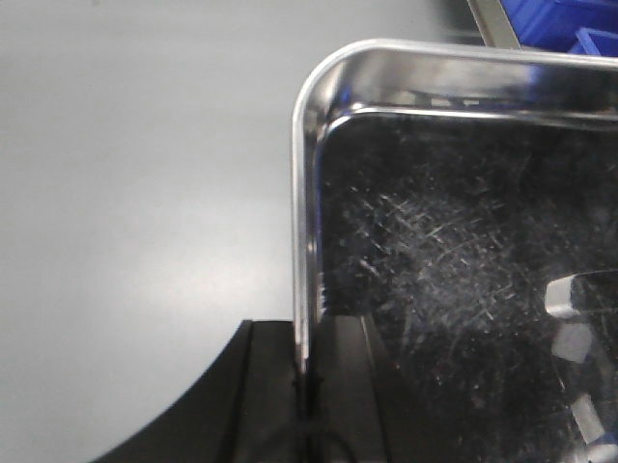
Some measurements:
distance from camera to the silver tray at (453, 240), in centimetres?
16.5 cm
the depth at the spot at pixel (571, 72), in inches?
7.1 in
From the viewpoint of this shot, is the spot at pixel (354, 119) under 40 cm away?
yes
